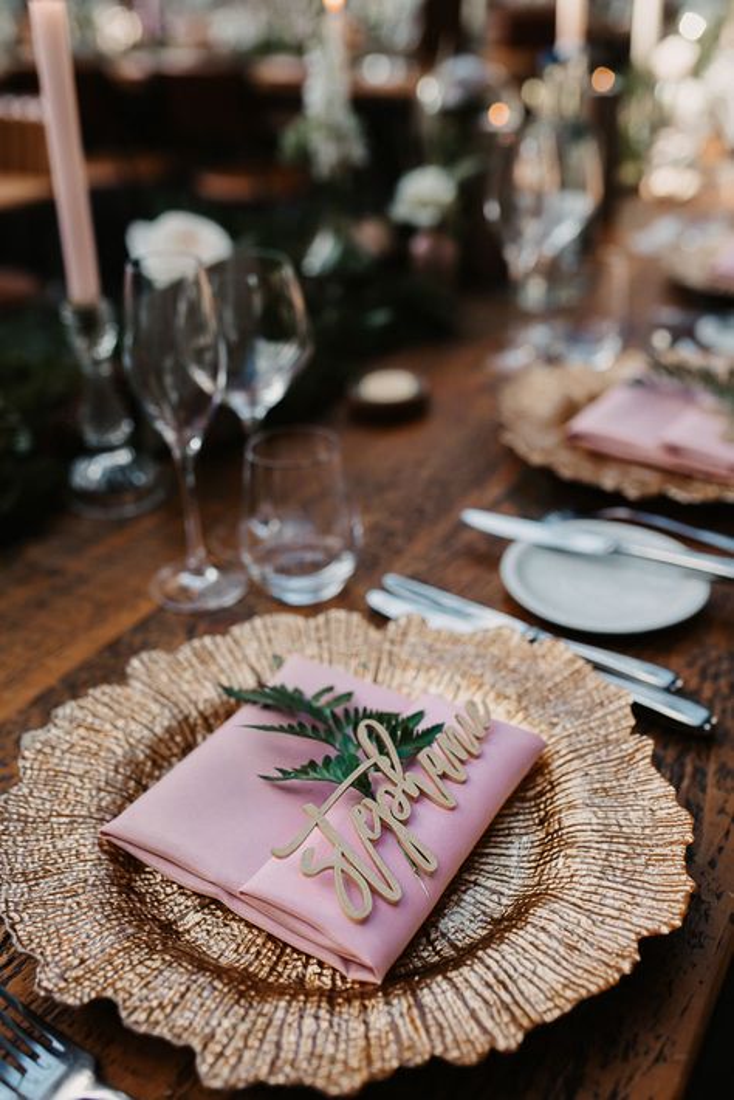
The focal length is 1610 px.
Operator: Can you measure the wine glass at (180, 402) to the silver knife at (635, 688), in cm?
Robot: 33.0 cm
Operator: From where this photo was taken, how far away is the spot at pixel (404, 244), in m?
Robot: 1.520 m
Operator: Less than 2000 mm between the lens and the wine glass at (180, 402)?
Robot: yes
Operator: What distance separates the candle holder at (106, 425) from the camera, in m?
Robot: 1.153 m
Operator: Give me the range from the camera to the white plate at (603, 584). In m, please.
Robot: 1.012 m
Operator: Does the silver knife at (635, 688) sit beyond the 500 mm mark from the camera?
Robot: yes
